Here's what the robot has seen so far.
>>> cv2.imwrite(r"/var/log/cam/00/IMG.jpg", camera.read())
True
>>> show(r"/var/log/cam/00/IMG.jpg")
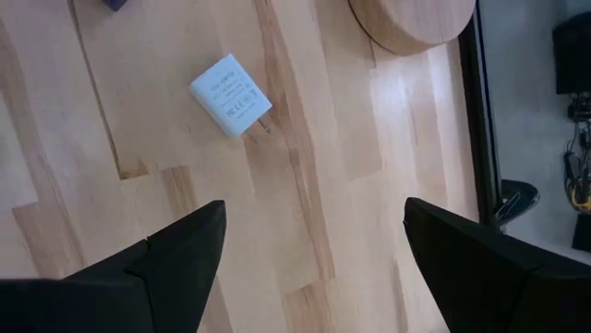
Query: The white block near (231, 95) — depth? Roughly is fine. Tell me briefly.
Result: The z-distance from the camera to the white block near (231, 95) is 204 millimetres.
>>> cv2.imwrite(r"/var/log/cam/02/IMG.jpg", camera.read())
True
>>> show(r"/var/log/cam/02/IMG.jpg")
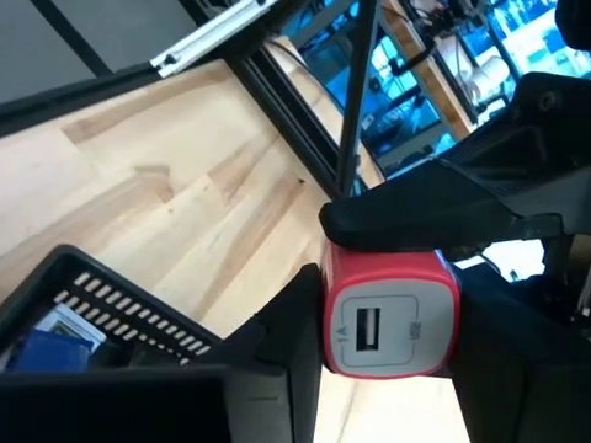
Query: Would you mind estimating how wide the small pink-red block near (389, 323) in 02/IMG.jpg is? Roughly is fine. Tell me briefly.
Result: In reality, the small pink-red block near (389, 323) in 02/IMG.jpg is 29 millimetres wide.
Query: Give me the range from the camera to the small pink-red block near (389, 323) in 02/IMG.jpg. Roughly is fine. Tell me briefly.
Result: The small pink-red block near (389, 323) in 02/IMG.jpg sits 86 millimetres from the camera.
